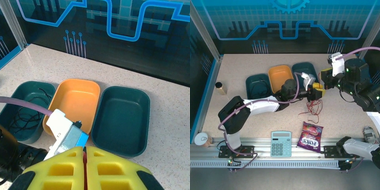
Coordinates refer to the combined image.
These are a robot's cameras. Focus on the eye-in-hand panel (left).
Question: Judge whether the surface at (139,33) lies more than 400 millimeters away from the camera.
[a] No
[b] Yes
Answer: b

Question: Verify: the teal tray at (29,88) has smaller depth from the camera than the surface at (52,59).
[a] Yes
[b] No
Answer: a

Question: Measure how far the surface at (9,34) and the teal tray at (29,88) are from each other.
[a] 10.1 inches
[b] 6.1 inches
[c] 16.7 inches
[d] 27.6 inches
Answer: c

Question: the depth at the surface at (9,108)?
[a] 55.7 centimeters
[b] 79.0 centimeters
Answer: a

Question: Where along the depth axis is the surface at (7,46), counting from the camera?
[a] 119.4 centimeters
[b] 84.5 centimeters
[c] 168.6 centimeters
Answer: b

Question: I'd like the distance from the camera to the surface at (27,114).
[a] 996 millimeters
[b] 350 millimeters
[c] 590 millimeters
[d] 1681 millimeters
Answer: c

